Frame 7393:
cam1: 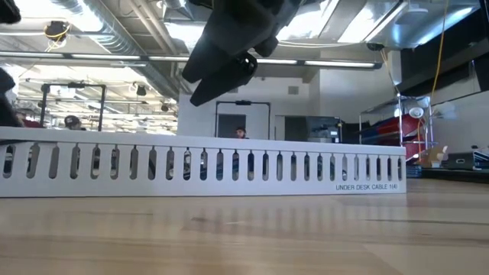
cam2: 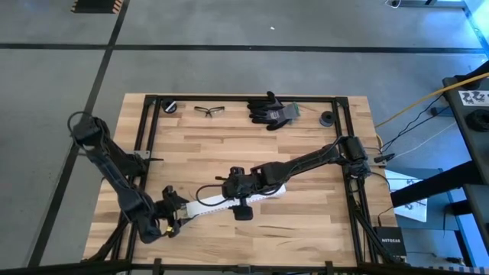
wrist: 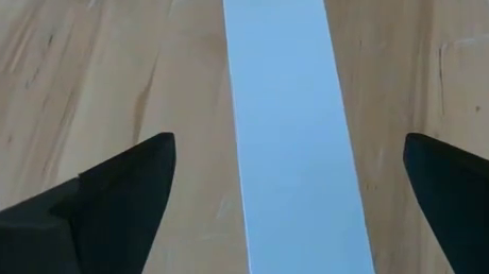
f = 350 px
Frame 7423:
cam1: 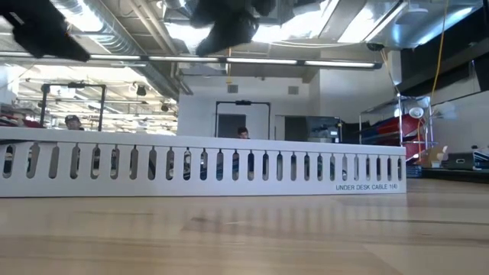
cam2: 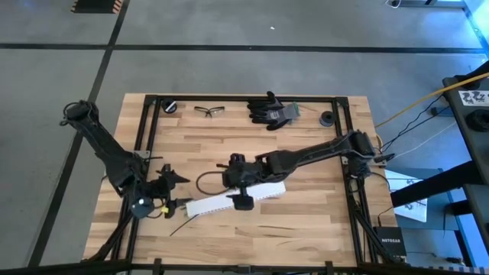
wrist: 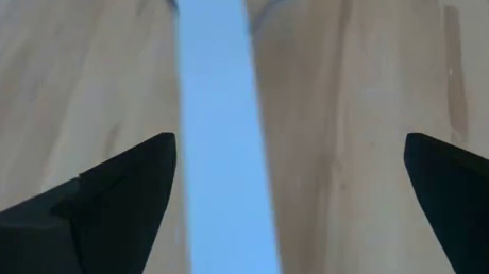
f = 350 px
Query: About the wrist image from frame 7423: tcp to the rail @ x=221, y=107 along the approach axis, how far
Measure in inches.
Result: 4
